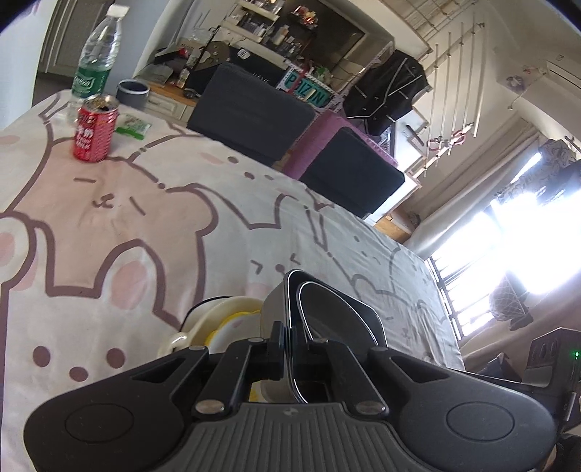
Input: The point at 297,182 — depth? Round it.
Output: 25 inches
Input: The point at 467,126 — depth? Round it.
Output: 73 inches
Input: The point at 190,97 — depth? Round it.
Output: 67 inches
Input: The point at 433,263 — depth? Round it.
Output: 117 inches
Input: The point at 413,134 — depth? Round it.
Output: 77 inches
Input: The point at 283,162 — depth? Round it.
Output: 81 inches
